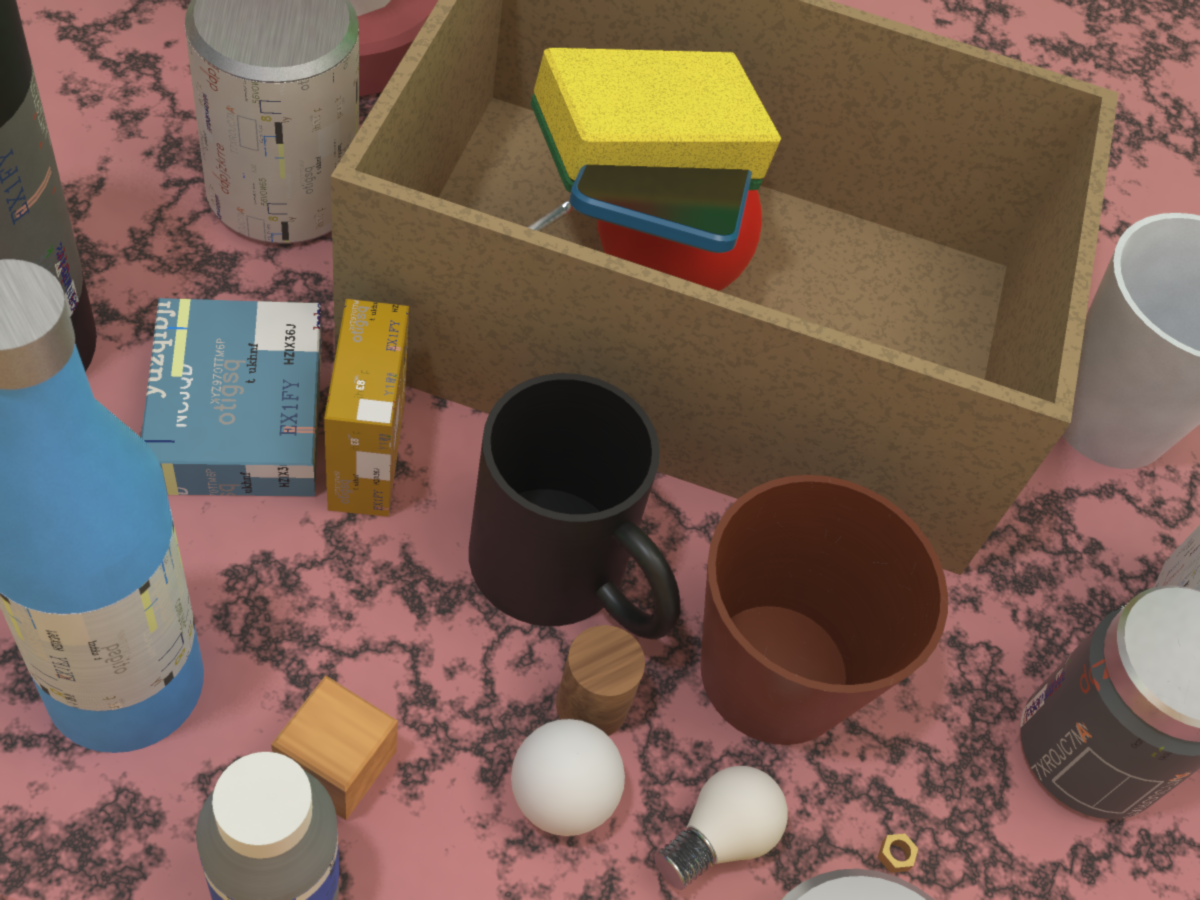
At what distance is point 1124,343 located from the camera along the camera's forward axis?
61.9 cm

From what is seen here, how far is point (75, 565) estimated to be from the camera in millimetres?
426

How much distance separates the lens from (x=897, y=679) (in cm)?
51.1

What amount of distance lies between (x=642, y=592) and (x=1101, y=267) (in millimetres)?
330

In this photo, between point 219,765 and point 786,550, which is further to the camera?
point 786,550

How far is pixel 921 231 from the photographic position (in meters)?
0.744

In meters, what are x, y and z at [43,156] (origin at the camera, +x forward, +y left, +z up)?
(0.537, 0.210, 0.111)

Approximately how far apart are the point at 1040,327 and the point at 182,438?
1.204ft

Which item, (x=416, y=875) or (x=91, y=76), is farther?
(x=91, y=76)

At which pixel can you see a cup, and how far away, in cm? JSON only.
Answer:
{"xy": [1135, 357], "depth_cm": 61.7}

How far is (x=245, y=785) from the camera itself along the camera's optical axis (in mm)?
446

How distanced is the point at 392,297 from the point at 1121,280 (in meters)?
0.313

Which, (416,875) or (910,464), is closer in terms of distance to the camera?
(416,875)

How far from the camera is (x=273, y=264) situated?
68.2 centimetres

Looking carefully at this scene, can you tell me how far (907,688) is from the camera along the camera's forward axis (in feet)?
1.977

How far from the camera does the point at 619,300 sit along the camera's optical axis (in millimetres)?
562

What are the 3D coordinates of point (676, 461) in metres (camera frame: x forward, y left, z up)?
(0.636, -0.034, -0.005)

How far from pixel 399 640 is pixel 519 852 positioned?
0.328 ft
